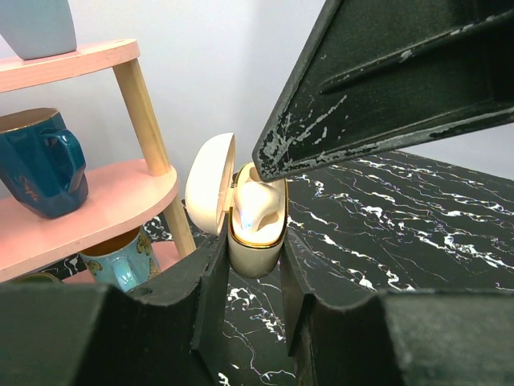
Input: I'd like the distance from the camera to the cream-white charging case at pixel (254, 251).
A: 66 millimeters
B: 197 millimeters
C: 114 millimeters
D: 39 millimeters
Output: C: 114 millimeters
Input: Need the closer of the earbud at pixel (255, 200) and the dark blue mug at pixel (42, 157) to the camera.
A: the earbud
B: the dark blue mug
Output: A: the earbud
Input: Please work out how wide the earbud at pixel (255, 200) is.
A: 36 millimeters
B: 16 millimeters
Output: B: 16 millimeters
